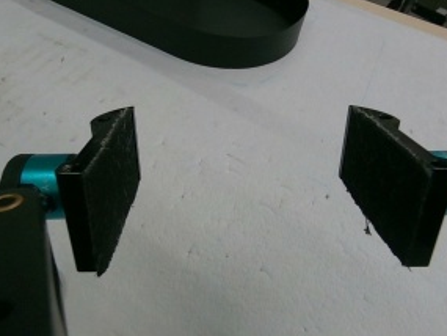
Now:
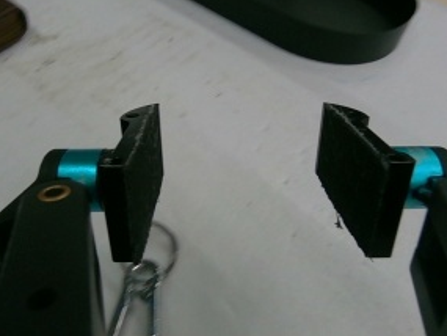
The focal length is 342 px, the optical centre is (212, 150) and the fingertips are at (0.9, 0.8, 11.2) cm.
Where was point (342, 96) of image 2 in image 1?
[242, 100]
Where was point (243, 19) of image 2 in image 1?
[139, 32]
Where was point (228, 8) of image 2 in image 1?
[122, 22]
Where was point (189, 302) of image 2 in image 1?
out of view
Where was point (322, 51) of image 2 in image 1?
[220, 56]
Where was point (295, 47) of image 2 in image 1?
[193, 56]
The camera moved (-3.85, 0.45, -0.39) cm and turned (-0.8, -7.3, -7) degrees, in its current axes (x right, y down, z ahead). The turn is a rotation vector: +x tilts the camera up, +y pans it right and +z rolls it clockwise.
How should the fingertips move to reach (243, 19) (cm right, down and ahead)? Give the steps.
In image 1: (139, 32)
Lens distortion: small
With the camera's turn undone = (139, 32) rotated by (0.8, 7.3, 7) degrees = (198, 23)
Disparity in x = 198 - 243 = -45 px
Pixels from centre = 198 - 212 = -14 px
Depth = (focal length * move right - pixels from centre * move ahead) / disparity = (342 * (-3.85) - (-14) * (-0.39)) / (-45) = (-1316.7 - 5.46) / (-45) = -1322.16 / (-45) = 29.4 cm
Right of the camera = (x - centre x) * depth / focal length = (243 - 212) * 29.4 / 342 = 2.7 cm
Down from the camera = (y - centre y) * depth / focal length = (19 - 150) * 29.4 / 342 = -11.3 cm
From the fingertips = (right, down, depth) - fingertips = (2.7, -11.3, 29.4) - (0.9, 0.8, 11.2) = (1.8, -12.1, 18.2) cm
Is that point where the fingertips would close? no
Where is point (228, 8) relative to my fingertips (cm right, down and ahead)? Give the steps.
In image 1: (122, 22)
Lens distortion: small
With the camera's turn undone = (122, 22) rotated by (0.8, 7.3, 7) degrees = (183, 12)
Disparity in x = 183 - 228 = -45 px
Pixels from centre = 183 - 212 = -29 px
Depth = (focal length * move right - pixels from centre * move ahead) / disparity = (342 * (-3.85) - (-29) * (-0.39)) / (-45) = (-1316.7 - 11.31) / (-45) = -1328.01 / (-45) = 29.5 cm
Right of the camera = (x - centre x) * depth / focal length = (228 - 212) * 29.5 / 342 = 1.4 cm
Down from the camera = (y - centre y) * depth / focal length = (8 - 150) * 29.5 / 342 = -12.2 cm
From the fingertips = (right, down, depth) - fingertips = (1.4, -12.2, 29.5) - (0.9, 0.8, 11.2) = (0.5, -13.0, 18.3) cm
Is that point where the fingertips would close? no
